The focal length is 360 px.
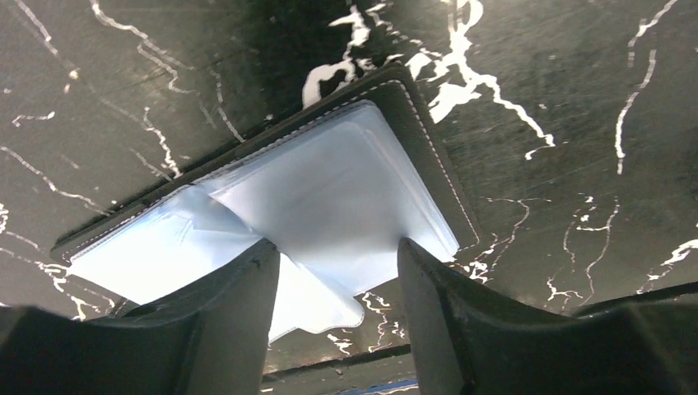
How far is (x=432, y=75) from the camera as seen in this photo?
4.09 inches

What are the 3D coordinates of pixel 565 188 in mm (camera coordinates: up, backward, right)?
(5, -146, 92)

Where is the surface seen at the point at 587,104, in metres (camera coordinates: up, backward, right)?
(0.032, -0.116, 0.081)

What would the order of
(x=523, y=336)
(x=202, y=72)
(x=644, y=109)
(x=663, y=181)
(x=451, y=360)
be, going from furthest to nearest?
(x=663, y=181)
(x=644, y=109)
(x=202, y=72)
(x=451, y=360)
(x=523, y=336)

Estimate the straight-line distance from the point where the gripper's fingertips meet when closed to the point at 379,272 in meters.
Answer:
0.026

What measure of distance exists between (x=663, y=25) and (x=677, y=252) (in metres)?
0.152

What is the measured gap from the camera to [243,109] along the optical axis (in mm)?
107

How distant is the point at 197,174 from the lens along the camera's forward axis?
0.400 ft

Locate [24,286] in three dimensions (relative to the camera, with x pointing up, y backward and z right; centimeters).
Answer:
(-4.0, -16.5, -15.0)

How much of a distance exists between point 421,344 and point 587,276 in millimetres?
153

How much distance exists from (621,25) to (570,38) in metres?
0.013

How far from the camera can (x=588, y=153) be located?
13.2 cm

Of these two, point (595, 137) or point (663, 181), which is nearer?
point (595, 137)

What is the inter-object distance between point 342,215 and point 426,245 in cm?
4.3

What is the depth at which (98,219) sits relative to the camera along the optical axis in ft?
0.448

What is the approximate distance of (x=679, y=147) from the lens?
0.438ft

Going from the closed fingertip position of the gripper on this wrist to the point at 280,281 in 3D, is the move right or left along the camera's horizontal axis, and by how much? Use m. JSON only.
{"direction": "left", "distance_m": 0.025}

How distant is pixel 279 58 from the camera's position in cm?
9.7

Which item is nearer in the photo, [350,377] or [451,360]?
[451,360]

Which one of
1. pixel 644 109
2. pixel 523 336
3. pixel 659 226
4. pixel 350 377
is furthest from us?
pixel 350 377

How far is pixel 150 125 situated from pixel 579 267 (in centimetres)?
21.7

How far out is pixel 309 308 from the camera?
17.6cm

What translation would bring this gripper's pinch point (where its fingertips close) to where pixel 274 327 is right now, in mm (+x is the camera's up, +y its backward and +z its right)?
(-50, -39, -34)

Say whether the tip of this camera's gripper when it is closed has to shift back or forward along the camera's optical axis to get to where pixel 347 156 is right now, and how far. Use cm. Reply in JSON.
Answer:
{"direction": "back", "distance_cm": 3.4}

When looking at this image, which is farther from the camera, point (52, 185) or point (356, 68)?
point (52, 185)

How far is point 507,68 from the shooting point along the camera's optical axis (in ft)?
0.343

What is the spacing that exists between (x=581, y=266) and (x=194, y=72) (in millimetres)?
210
